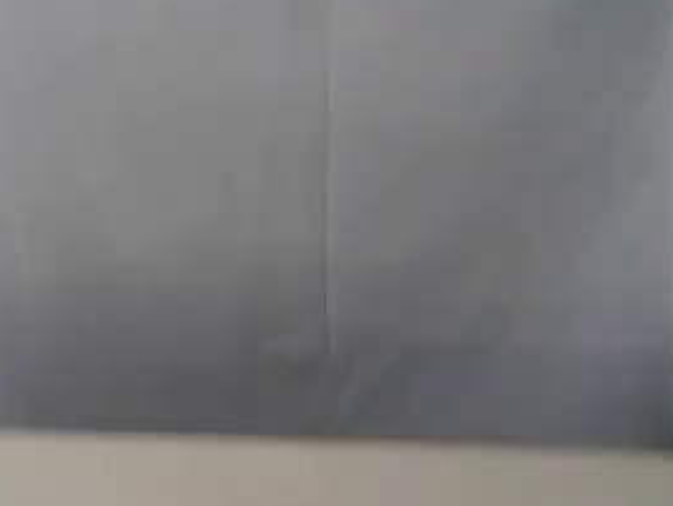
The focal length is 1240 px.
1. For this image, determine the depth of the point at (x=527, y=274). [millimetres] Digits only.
799
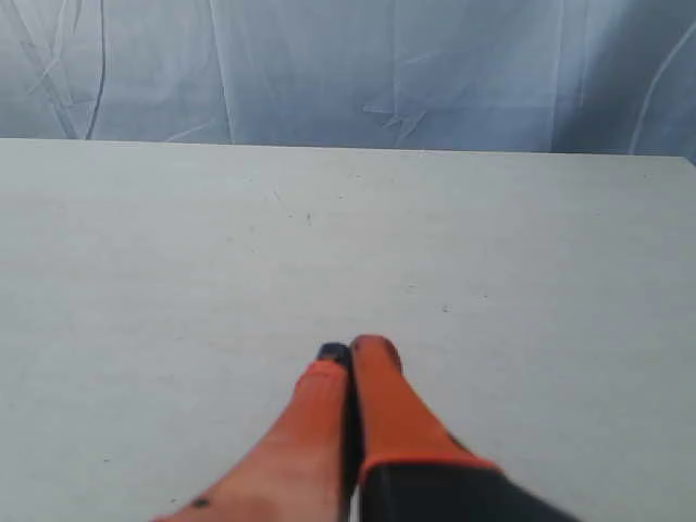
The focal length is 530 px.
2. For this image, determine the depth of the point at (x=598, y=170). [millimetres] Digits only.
622
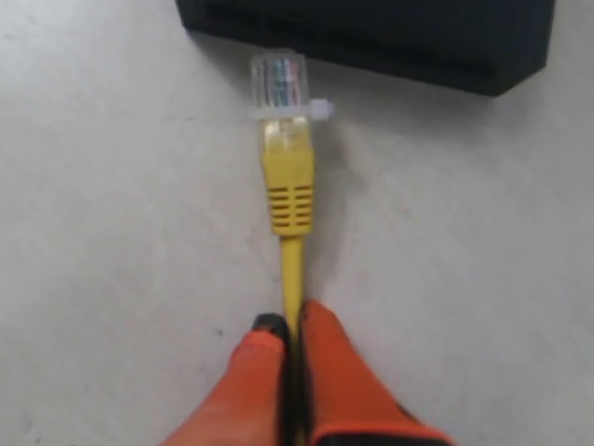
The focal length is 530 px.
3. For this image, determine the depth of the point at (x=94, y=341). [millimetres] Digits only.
125
